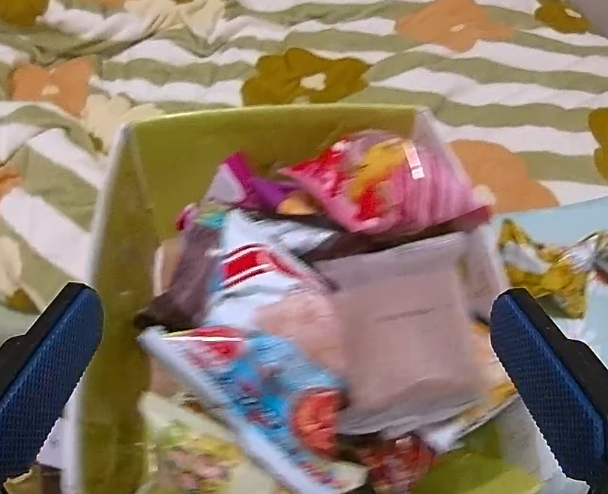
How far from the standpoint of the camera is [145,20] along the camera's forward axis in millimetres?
874

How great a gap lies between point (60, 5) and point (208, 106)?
0.45 meters

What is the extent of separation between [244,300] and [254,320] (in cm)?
1.3

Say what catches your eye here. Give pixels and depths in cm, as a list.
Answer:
- yellow packet (533,267): 35.0 cm
- green striped flower quilt (301,58): 86.3 cm
- pale pink packet (405,335): 21.4 cm
- green box (121,297): 30.8 cm

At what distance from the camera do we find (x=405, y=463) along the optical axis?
21.1 cm

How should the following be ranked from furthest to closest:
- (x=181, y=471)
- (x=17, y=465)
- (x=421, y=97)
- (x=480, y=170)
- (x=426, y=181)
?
(x=421, y=97), (x=480, y=170), (x=426, y=181), (x=181, y=471), (x=17, y=465)

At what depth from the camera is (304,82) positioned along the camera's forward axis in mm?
822

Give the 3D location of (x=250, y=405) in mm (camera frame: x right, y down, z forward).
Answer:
(-23, 71, 195)

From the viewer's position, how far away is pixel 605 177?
0.71 m

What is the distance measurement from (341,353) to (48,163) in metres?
0.62

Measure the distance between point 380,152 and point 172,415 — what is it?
7.73 inches

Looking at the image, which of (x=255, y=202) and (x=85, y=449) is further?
(x=255, y=202)

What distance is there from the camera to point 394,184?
27.6 centimetres

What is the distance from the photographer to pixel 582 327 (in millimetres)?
376

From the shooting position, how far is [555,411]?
7.9 centimetres

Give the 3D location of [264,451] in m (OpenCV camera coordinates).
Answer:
(-0.017, 0.095, 0.197)

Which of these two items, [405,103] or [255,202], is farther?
[405,103]

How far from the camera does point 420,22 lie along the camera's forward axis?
93.9cm
